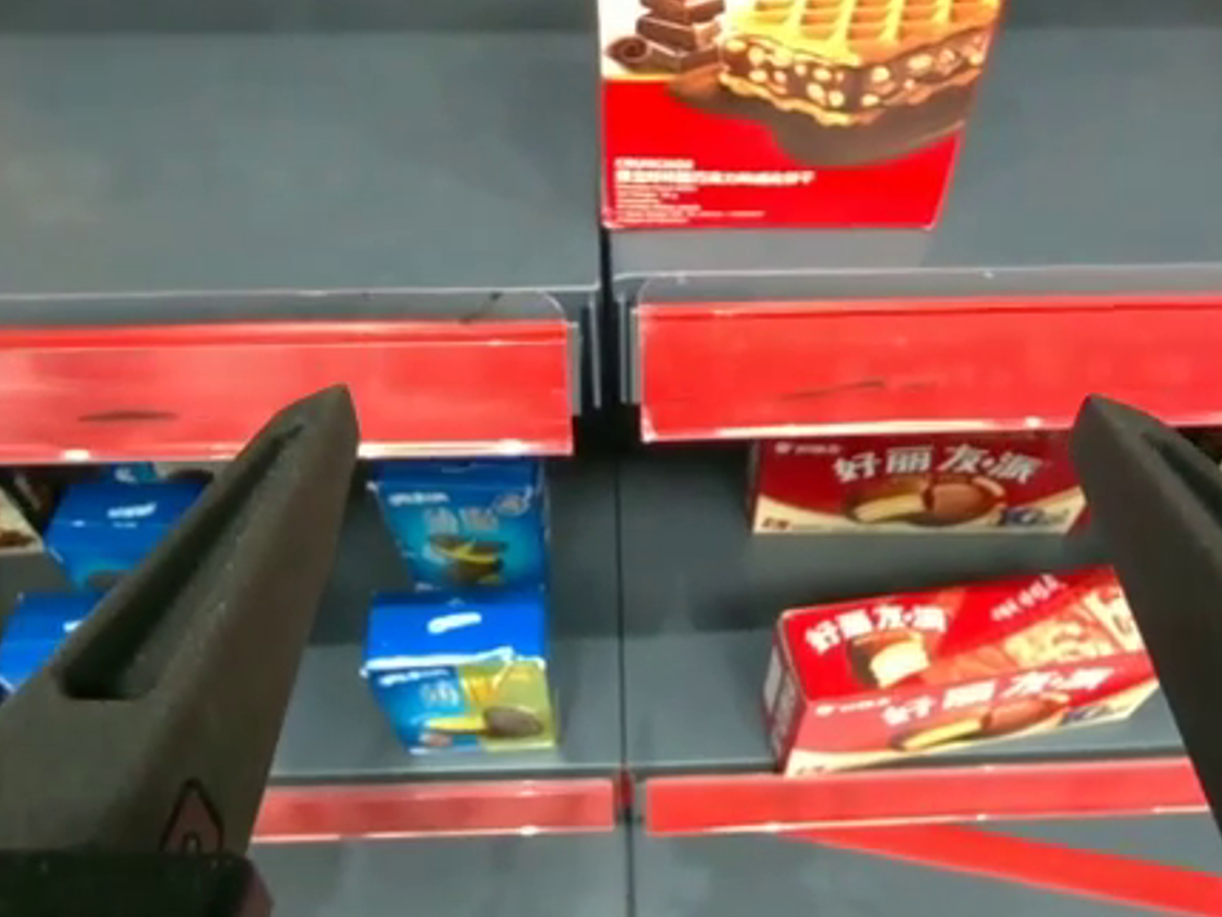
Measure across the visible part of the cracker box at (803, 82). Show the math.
Actual size ≈ 9.4 cm
Edge pixels: (602, 82), (981, 82)
Apparent size = 981 - 602 = 379 px
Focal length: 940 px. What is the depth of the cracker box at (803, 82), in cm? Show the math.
Distance from the camera = focal length × actual size / apparent size = 940 × 9.4 / 379 = 23.3 cm
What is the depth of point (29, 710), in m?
0.07
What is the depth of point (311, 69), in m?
0.33
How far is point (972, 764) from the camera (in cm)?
59.2
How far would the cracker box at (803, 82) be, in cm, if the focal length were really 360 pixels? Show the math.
Distance from the camera = focal length × actual size / apparent size = 360 × 9.4 / 379 = 8.9 cm
